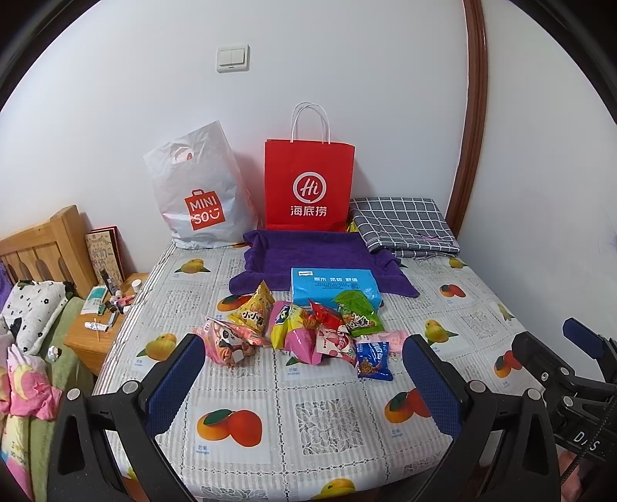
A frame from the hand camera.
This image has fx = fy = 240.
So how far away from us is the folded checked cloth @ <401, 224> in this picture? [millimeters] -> The folded checked cloth @ <401, 224> sits about 676 mm away.
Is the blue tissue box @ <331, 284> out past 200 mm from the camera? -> Yes.
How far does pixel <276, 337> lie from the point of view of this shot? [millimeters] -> Around 328 mm.
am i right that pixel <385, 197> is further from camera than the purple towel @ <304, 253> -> Yes.
